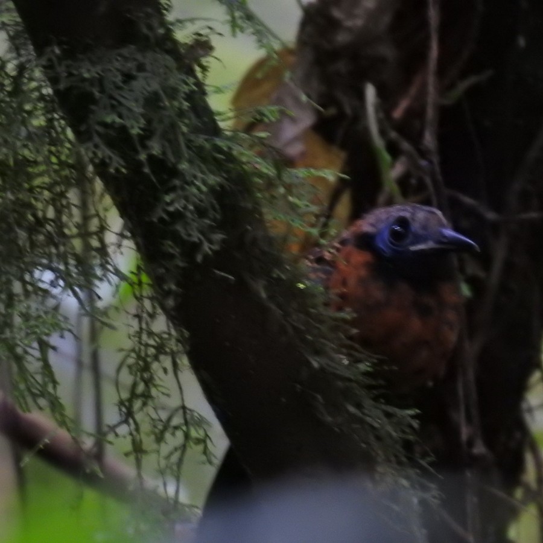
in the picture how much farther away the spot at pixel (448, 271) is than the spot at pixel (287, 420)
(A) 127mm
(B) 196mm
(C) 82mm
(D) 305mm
A
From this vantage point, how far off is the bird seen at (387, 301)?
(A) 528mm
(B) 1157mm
A
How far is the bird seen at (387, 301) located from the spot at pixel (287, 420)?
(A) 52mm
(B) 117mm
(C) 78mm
B
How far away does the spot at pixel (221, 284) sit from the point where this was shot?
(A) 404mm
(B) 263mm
A
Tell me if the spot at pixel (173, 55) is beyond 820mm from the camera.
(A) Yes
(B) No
B
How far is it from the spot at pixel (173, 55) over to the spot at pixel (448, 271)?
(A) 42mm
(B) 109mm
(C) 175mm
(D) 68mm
C
